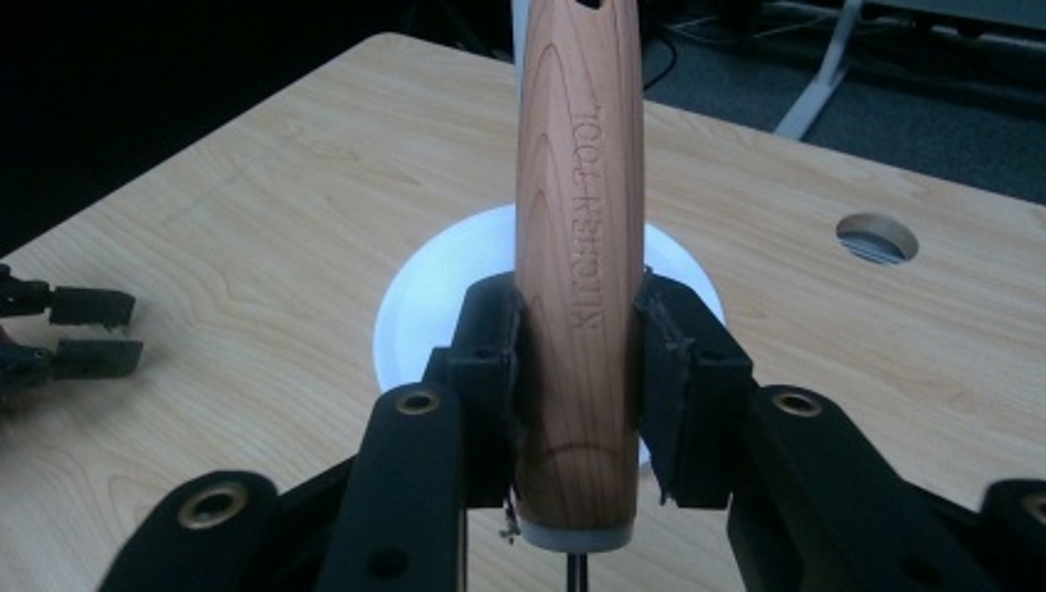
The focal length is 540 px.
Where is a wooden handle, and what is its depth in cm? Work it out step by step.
Location: (578, 181)
Opposite edges: (516, 276), (640, 276)
Size in the image = 640 - 516 = 124 px
Actual size ≈ 2.2 cm
Distance from the camera = focal length * actual size / size in the image = 540 * 2.2 / 124 = 9.6 cm
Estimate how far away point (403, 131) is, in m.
0.489
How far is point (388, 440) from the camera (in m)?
0.065
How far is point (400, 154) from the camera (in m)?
0.466
